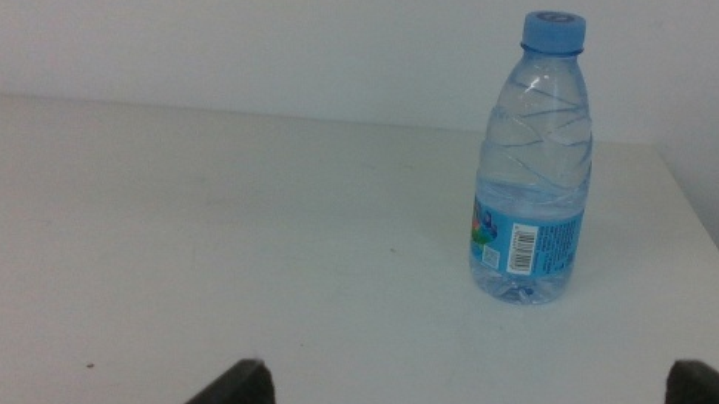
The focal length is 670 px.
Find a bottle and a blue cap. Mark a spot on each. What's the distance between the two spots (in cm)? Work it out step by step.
Bottle: pixel (534, 166), depth: about 37.1 cm
Blue cap: pixel (554, 30), depth: about 34.8 cm
Offset in the image plane: about 6.9 cm
Depth offset = 37.1 - 34.8 = 2.3 cm
Straight-line distance = sqrt(offset in the image plane^2 + depth offset^2) = sqrt(6.9^2 + 2.3^2) = 7.3 cm
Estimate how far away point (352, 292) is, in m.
0.41
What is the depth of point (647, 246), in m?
0.49
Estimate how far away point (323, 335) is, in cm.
37.4
